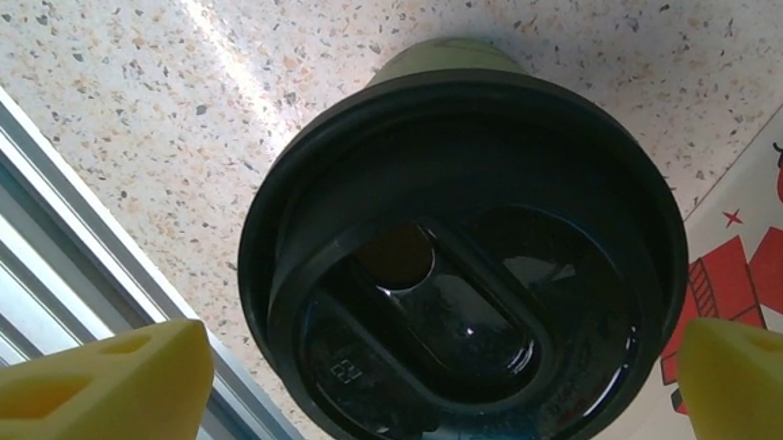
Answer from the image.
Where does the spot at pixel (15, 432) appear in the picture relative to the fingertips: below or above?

below

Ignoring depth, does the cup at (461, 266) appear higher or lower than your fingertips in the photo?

higher

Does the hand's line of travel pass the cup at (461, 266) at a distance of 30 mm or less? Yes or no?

yes

